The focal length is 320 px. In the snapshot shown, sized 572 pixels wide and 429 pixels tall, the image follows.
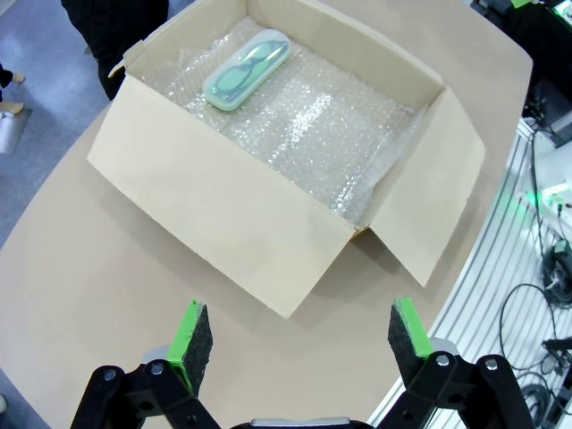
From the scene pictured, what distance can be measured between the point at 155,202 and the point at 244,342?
0.670 feet

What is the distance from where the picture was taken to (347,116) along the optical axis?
1.514 feet

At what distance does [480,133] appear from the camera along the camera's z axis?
0.491 meters

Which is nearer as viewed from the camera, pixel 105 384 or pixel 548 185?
pixel 105 384

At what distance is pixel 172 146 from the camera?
348 millimetres

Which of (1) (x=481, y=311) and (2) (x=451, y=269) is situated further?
(1) (x=481, y=311)

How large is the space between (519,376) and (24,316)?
0.954 meters

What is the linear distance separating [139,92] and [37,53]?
1925 mm

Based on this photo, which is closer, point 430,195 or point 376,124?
point 430,195

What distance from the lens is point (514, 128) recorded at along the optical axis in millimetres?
506

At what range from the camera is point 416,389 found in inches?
3.31

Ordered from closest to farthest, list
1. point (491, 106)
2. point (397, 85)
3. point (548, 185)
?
point (397, 85) < point (491, 106) < point (548, 185)

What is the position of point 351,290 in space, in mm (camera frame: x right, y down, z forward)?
(86, 92, 412)

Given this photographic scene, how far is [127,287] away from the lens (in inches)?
15.27

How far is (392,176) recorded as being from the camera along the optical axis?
0.356 meters

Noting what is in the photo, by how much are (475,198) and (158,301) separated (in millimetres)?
495

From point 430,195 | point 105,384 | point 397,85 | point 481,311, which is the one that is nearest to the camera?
point 105,384

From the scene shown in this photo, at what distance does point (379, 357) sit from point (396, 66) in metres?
0.405

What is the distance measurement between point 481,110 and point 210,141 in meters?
0.490

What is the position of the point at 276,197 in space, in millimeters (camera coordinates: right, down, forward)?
(-10, -23, 333)

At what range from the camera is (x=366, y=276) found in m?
0.418

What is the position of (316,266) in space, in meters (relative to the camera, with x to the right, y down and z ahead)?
(0.032, 0.049, 0.336)

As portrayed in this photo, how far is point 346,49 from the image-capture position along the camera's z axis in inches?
17.36
